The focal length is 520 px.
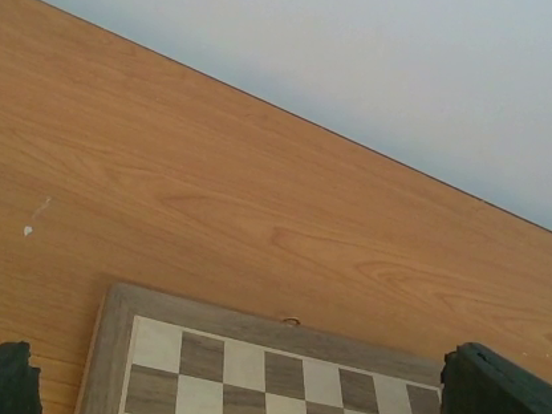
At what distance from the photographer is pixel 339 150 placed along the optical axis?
2.042ft

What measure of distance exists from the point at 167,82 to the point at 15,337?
32.0cm

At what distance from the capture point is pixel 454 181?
72.1 centimetres

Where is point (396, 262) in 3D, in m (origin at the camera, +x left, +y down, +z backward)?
(-0.121, 0.056, -0.542)

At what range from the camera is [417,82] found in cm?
61.4

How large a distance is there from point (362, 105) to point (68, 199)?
382mm

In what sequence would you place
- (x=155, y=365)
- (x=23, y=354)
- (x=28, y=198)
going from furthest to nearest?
(x=28, y=198)
(x=155, y=365)
(x=23, y=354)

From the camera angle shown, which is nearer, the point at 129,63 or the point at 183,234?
the point at 183,234

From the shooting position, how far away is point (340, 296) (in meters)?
0.473

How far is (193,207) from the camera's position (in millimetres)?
452

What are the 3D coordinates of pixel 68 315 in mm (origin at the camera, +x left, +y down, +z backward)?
(138, 72, -338)

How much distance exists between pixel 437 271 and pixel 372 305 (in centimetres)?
11.8

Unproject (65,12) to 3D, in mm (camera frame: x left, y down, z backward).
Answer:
(229, -212, -541)

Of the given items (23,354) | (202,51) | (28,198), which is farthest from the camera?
(202,51)

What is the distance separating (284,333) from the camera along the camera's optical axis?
15.23 inches

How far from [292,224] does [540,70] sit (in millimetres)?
342

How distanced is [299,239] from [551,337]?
0.313m

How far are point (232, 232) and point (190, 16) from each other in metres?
0.262

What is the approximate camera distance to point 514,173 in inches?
27.78

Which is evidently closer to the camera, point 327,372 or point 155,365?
point 155,365

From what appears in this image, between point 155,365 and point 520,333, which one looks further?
point 520,333

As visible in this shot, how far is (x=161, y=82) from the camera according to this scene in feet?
1.773

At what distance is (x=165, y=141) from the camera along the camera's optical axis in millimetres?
487
